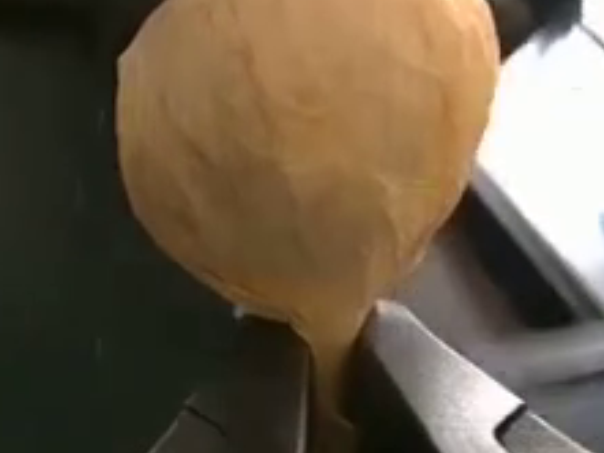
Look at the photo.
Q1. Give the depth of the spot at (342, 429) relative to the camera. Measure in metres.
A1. 0.094

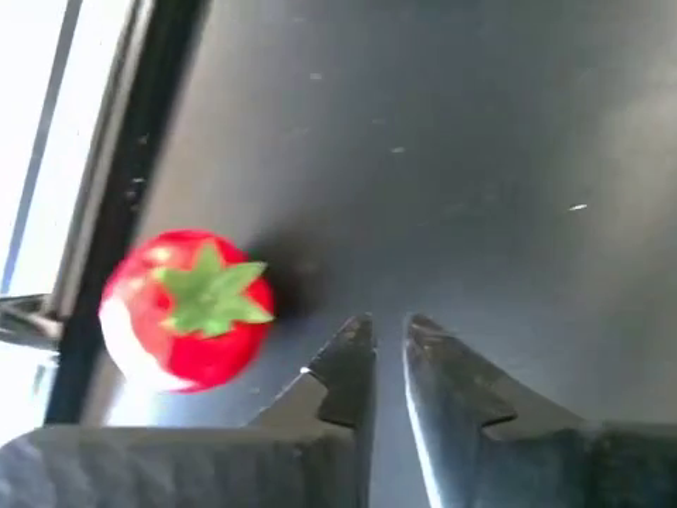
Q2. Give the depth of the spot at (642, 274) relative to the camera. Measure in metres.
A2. 0.161

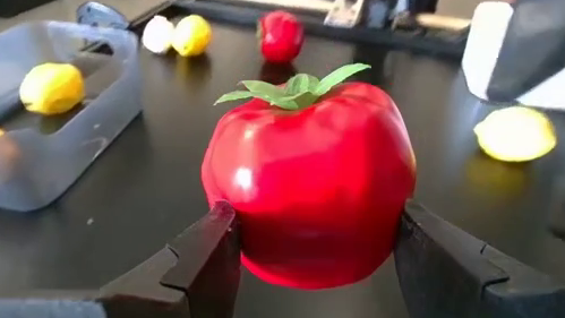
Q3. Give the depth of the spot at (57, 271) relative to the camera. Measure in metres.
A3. 0.251

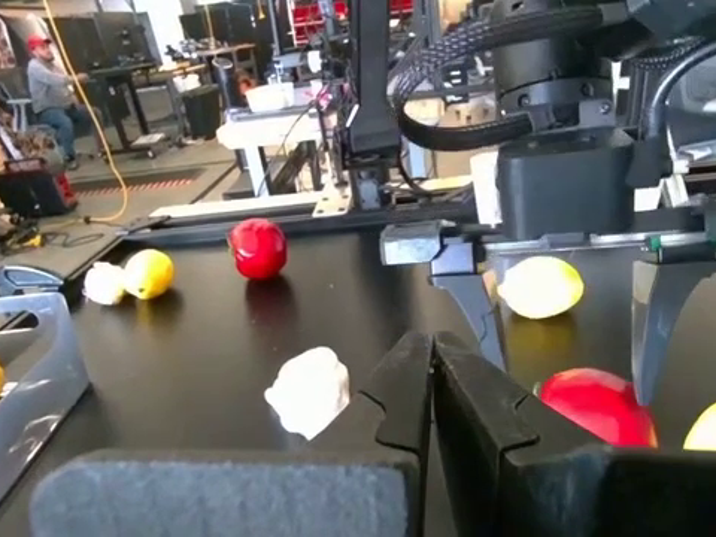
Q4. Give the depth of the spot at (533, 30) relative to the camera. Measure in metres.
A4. 0.188

